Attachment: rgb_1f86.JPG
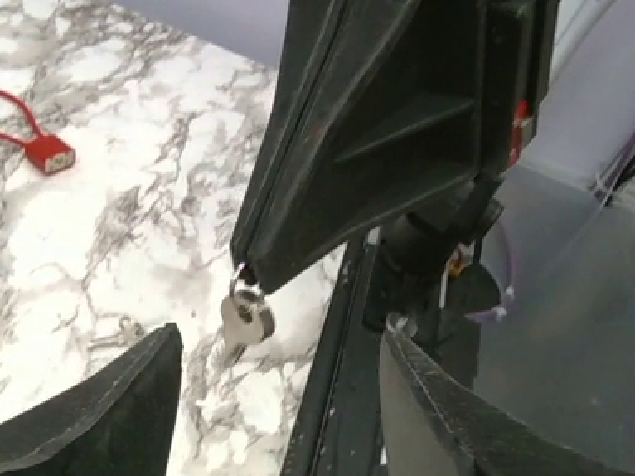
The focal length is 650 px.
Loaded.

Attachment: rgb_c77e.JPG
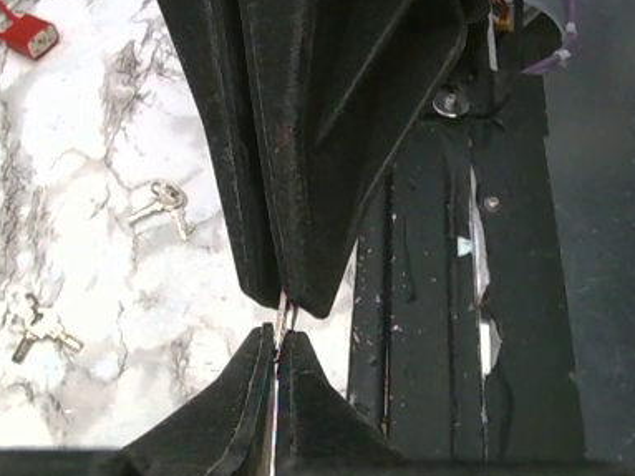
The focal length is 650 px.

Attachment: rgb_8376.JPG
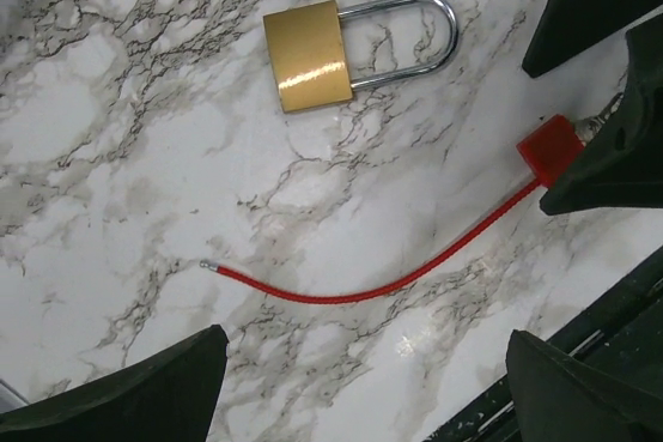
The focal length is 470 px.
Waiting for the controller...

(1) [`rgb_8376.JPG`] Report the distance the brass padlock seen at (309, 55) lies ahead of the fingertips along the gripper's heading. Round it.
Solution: 0.20 metres
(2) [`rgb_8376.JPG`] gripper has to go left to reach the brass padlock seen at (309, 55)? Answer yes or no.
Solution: yes
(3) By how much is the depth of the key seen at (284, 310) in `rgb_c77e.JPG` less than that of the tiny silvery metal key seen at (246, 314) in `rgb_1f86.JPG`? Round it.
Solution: 0.03 metres
